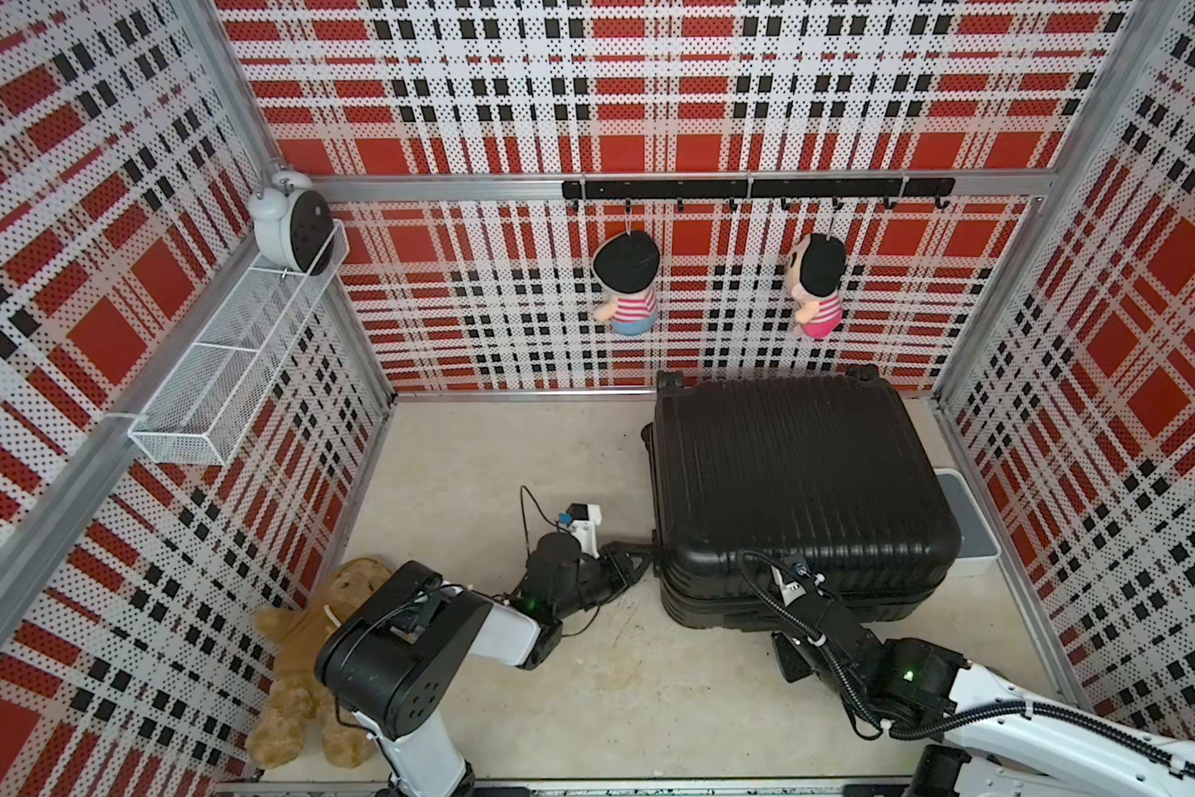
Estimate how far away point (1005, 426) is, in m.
1.087
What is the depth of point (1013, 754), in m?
0.511
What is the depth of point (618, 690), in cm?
85.9
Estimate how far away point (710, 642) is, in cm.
90.4
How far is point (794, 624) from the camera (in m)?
0.580
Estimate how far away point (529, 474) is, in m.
1.122
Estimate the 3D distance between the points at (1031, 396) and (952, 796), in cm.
68.5
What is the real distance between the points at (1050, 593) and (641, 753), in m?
0.715
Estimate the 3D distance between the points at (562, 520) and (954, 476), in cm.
69.2
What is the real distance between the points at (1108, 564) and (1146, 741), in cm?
48.6
